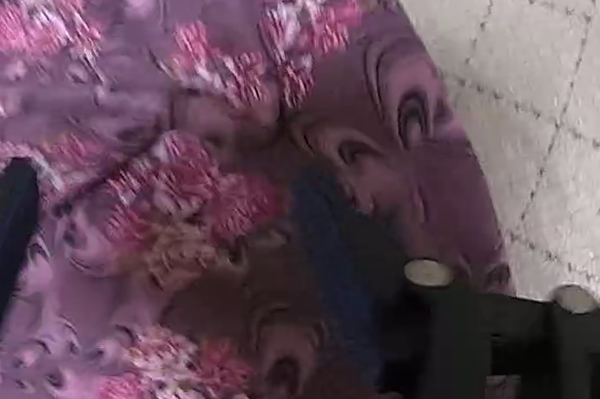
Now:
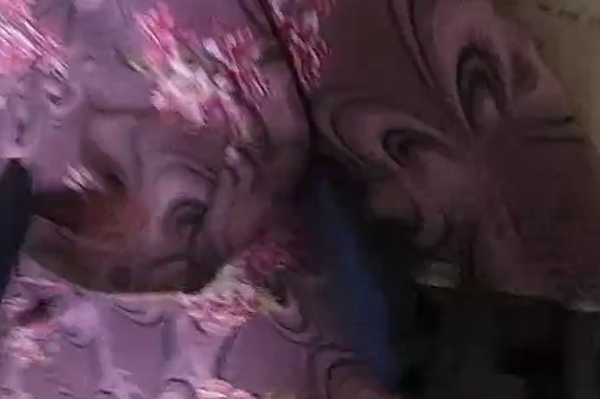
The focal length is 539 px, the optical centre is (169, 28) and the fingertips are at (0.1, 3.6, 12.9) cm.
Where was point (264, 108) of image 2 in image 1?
[255, 108]
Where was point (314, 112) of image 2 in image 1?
[290, 123]
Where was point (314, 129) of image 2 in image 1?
[288, 133]
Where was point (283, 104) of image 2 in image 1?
[269, 109]
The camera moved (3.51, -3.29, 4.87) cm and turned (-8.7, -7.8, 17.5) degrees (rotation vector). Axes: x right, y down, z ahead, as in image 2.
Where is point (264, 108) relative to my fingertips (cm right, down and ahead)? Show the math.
Match in image 1: (255, 108)
Lens distortion: small
With the camera's turn undone = (255, 108) rotated by (8.7, 7.8, -17.5) degrees = (339, -14)
Disparity in y = -14 - 108 = -122 px
Pixels from centre = -14 - 28 = -42 px
Depth = (focal length * move down - pixels from centre * move ahead) / disparity = (539 * (-3.29) - (-42) * 4.87) / (-122) = (-1773.31 - (-204.54)) / (-122) = -1568.77 / (-122) = 12.9 cm
Right of the camera = (x - centre x) * depth / focal length = (264 - 169) * 12.9 / 539 = 2.3 cm
Down from the camera = (y - centre y) * depth / focal length = (108 - 28) * 12.9 / 539 = 1.9 cm
Offset = (right, down, depth) - fingertips = (2.3, 1.9, 12.9) - (0.1, 3.6, 12.9) = (2.2, -1.7, 0.0) cm
Between the fingers? maybe
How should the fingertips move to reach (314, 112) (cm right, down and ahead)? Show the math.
Match in image 1: (290, 123)
Lens distortion: small
With the camera's turn undone = (290, 123) rotated by (8.7, 7.8, -17.5) degrees = (379, -10)
Disparity in y = -10 - 112 = -122 px
Pixels from centre = -10 - 28 = -38 px
Depth = (focal length * move down - pixels from centre * move ahead) / disparity = (539 * (-3.29) - (-38) * 4.87) / (-122) = (-1773.31 - (-185.06)) / (-122) = -1588.25 / (-122) = 13.0 cm
Right of the camera = (x - centre x) * depth / focal length = (314 - 169) * 13.0 / 539 = 3.5 cm
Down from the camera = (y - centre y) * depth / focal length = (112 - 28) * 13.0 / 539 = 2.0 cm
Offset = (right, down, depth) - fingertips = (3.5, 2.0, 13.0) - (0.1, 3.6, 12.9) = (3.4, -1.6, 0.1) cm
Between the fingers? maybe
